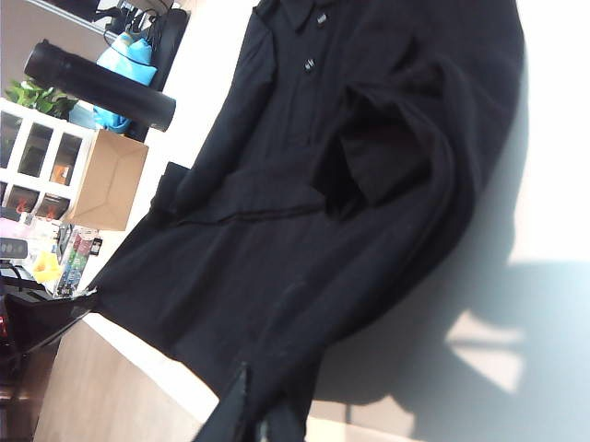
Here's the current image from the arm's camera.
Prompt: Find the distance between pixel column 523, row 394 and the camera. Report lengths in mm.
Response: about 171 millimeters

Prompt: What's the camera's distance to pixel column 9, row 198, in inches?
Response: about 29.5 inches

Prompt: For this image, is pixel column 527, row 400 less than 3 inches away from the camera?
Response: no

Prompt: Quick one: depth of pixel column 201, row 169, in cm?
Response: about 43.7 centimeters

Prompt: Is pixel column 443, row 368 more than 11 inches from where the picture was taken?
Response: no

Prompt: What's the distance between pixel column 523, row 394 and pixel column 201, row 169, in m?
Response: about 0.351 meters

